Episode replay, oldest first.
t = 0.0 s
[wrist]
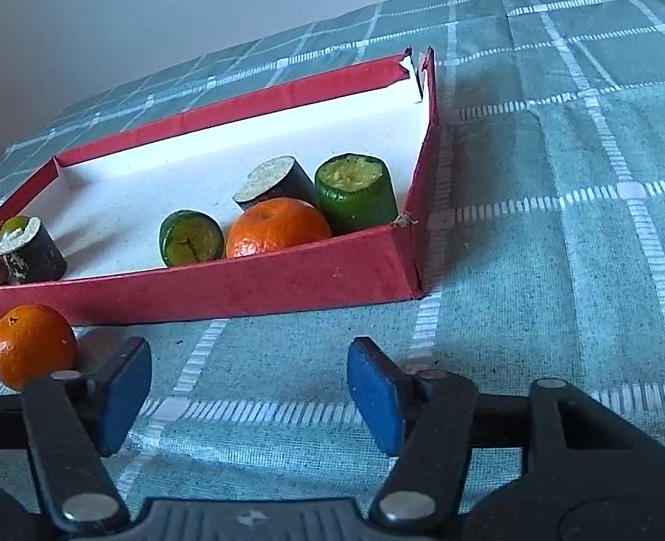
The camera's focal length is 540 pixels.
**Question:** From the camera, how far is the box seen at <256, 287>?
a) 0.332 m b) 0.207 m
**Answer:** b) 0.207 m

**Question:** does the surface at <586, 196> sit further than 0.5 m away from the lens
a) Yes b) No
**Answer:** b) No

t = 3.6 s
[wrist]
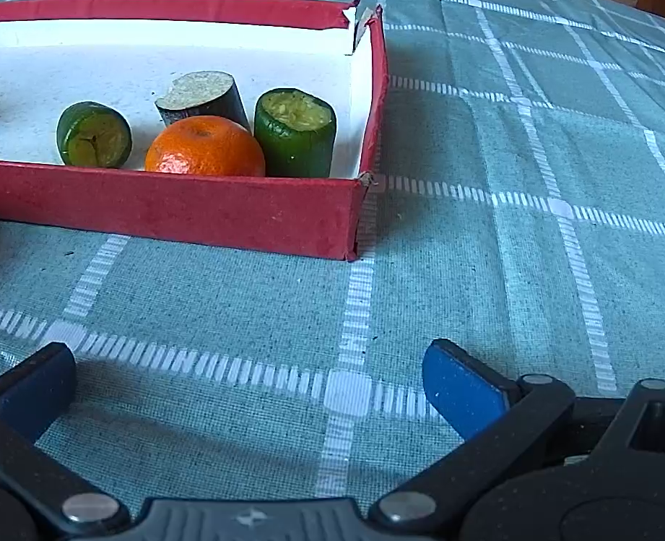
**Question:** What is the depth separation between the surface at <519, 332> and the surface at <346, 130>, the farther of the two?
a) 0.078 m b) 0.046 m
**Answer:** a) 0.078 m

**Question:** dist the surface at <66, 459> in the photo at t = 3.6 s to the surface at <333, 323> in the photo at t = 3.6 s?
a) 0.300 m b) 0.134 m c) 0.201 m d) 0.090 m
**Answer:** d) 0.090 m

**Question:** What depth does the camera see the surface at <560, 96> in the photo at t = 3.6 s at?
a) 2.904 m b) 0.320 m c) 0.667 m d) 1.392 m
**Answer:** b) 0.320 m

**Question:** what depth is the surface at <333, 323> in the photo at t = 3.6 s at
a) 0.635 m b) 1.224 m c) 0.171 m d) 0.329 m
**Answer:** c) 0.171 m

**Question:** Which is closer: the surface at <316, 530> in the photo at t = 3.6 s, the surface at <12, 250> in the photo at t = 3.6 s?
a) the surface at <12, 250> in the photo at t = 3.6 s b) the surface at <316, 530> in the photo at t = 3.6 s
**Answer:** b) the surface at <316, 530> in the photo at t = 3.6 s

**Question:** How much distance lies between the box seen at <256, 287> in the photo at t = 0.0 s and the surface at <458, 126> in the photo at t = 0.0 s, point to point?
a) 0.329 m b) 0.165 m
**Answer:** b) 0.165 m

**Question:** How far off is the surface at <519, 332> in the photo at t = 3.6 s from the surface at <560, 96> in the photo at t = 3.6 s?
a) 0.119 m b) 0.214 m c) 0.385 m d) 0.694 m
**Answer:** b) 0.214 m

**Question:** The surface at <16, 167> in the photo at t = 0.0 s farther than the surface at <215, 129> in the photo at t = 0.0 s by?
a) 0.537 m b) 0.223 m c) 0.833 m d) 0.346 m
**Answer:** b) 0.223 m

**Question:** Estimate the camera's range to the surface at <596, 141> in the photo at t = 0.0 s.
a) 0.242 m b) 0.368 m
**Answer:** a) 0.242 m

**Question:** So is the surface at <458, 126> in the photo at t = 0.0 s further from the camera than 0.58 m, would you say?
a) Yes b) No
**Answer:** b) No

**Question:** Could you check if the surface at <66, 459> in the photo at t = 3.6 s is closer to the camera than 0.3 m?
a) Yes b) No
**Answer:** a) Yes

